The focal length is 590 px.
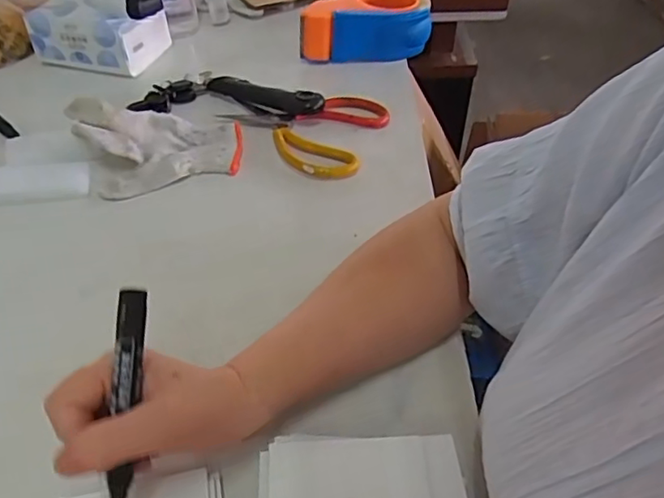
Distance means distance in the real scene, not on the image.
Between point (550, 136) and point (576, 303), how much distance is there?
0.371 ft

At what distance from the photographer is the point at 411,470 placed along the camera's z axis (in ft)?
1.102

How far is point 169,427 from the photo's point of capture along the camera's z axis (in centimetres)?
29.4

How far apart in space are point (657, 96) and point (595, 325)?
0.364 ft

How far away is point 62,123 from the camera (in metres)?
0.620

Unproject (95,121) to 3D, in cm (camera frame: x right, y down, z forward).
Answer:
(-23.7, -12.8, 59.1)

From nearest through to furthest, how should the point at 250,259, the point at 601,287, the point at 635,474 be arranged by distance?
the point at 635,474
the point at 601,287
the point at 250,259

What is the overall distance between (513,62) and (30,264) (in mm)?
2162

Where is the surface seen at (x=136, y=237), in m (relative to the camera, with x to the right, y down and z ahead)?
(-0.171, -0.010, 0.517)

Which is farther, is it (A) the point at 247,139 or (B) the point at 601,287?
(A) the point at 247,139

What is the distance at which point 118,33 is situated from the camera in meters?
0.677

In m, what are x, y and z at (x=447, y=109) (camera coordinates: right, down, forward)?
(0.203, -0.244, 1.056)

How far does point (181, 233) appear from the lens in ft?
1.726

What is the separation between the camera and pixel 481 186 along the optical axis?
0.374 m

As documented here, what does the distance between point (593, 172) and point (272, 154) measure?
355mm

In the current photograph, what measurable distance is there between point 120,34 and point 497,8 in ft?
1.939

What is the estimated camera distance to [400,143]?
607mm

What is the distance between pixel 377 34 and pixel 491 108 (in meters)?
1.686

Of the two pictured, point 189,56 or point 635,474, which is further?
point 189,56

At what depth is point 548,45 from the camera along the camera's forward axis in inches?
92.61

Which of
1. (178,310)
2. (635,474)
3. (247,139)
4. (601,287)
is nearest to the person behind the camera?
(635,474)

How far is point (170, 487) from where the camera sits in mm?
341

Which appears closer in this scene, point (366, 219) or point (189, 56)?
point (366, 219)
